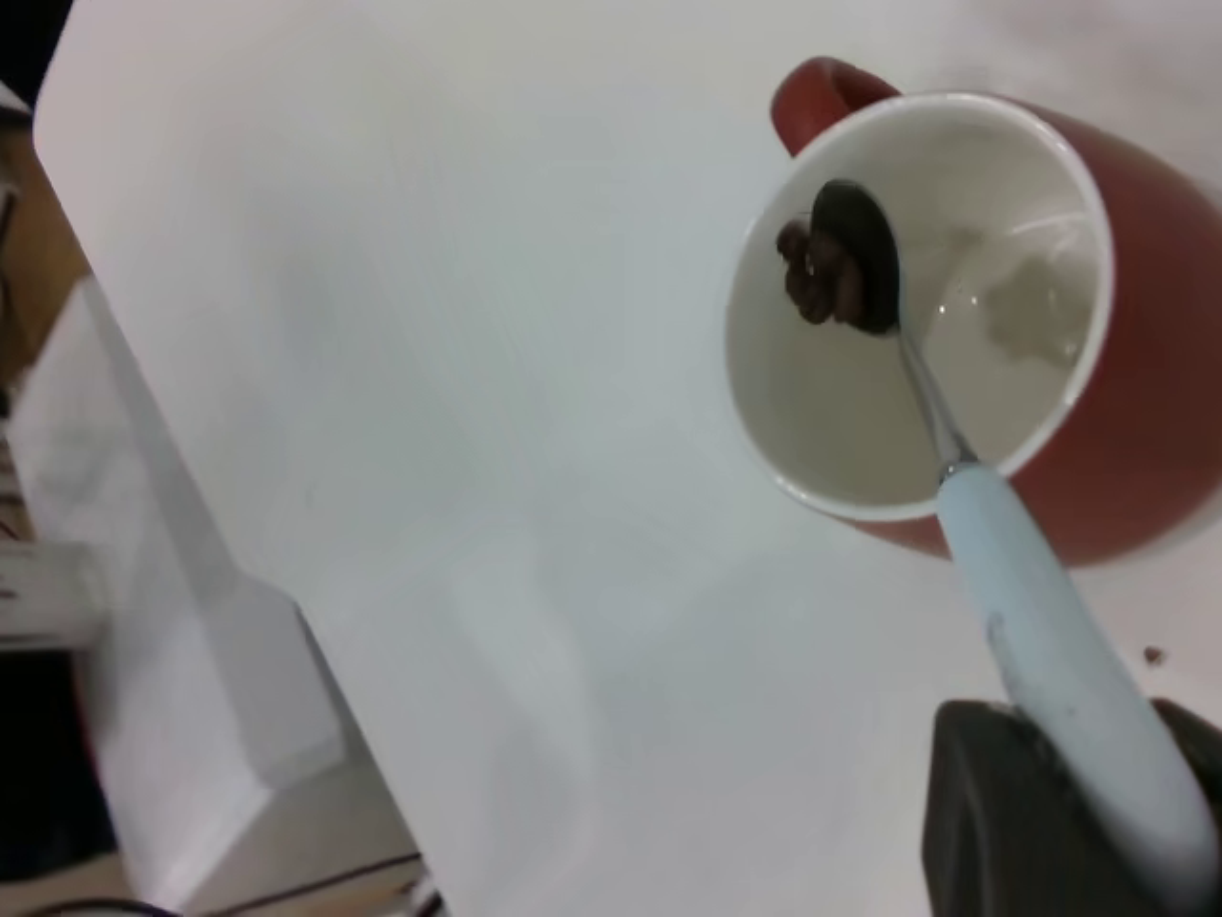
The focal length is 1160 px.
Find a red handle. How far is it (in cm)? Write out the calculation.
Position in the image: (825, 90)
Opposite edges: (774, 124), (864, 71)
Apparent size = sqrt((864 - 774)^2 + (124 - 71)^2) = 104 px
Physical size: about 2.3 cm
Depth = focal length * physical size / apparent size = 1160 * 2.3 / 104 = 25.7 cm
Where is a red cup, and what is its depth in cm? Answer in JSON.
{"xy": [1131, 459], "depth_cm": 21.0}
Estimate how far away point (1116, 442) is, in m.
0.202
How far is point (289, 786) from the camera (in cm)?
104.8
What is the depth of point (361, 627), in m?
0.460
